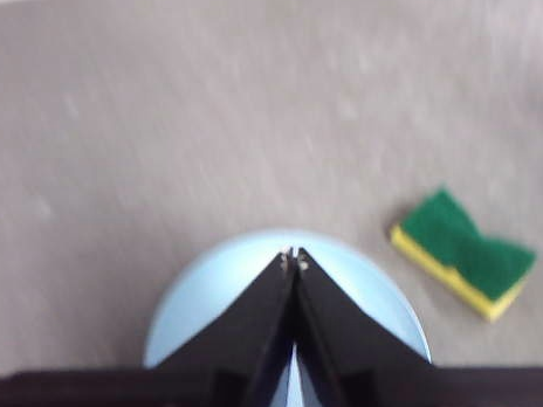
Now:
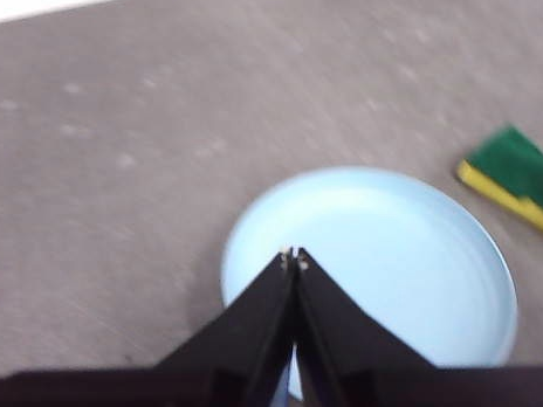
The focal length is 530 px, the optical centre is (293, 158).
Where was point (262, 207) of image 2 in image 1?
[190, 278]
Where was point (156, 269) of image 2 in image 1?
[74, 347]
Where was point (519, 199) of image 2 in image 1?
[445, 268]
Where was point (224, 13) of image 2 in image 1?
[158, 22]
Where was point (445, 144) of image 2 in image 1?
[379, 196]
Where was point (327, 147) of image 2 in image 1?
[261, 197]
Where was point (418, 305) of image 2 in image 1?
hidden
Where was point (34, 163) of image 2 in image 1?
out of view
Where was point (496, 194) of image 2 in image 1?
[424, 260]
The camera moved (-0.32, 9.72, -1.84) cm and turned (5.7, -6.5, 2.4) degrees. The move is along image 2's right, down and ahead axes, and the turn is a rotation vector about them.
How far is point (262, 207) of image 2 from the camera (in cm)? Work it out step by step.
Match in image 1: (190, 278)
Lens distortion: small
Corrected for the turn = (190, 278) rotated by (-5.7, 6.5, -2.4) degrees = (256, 336)
Disparity in y = 336 - 207 = 129 px
Pixels from centre = 336 - 158 = 178 px
Depth = (focal length * move down - pixels from centre * move ahead) / disparity = (530 * 9.72 - 178 * (-1.84)) / 129 = (5151.6 - (-327.52)) / 129 = 5479.12 / 129 = 42.5 cm
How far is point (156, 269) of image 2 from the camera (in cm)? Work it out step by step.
Match in image 1: (74, 347)
Lens distortion: small
Corrected for the turn = (74, 347) rotated by (-5.7, 6.5, -2.4) degrees = (143, 408)
Disparity in y = 408 - 269 = 139 px
Pixels from centre = 408 - 158 = 250 px
Depth = (focal length * move down - pixels from centre * move ahead) / disparity = (530 * 9.72 - 250 * (-1.84)) / 139 = (5151.6 - (-460)) / 139 = 5611.6 / 139 = 40.4 cm
